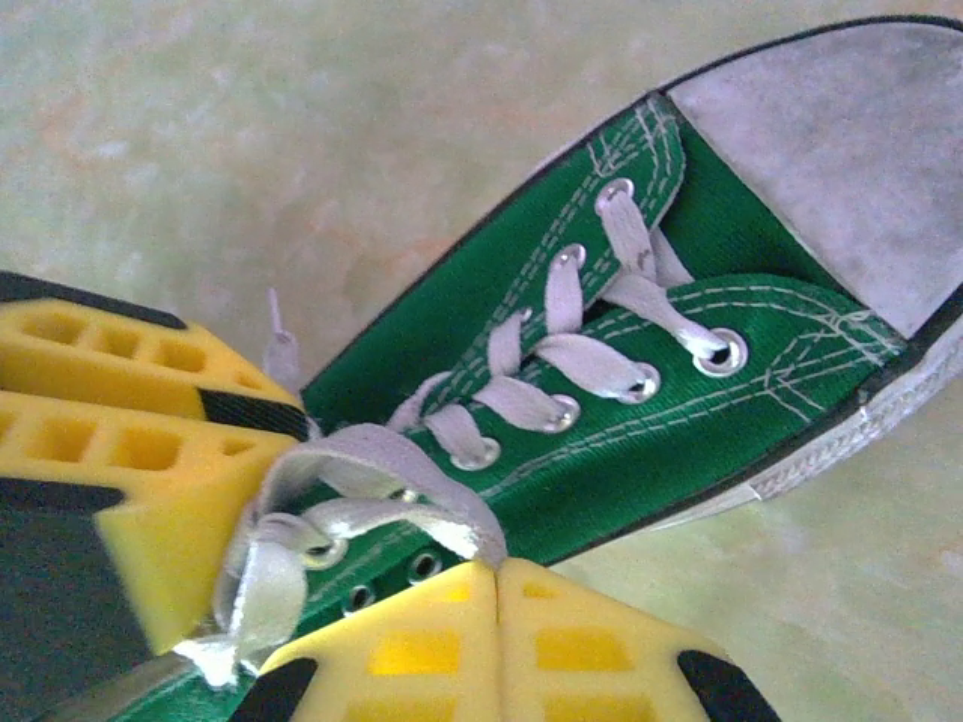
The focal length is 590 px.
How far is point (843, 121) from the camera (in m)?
0.104
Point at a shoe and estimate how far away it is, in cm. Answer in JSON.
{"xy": [713, 300], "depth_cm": 10.7}
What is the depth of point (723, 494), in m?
0.114
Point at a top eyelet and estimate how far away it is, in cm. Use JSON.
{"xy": [730, 360], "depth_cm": 10.7}
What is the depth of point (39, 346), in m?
0.106
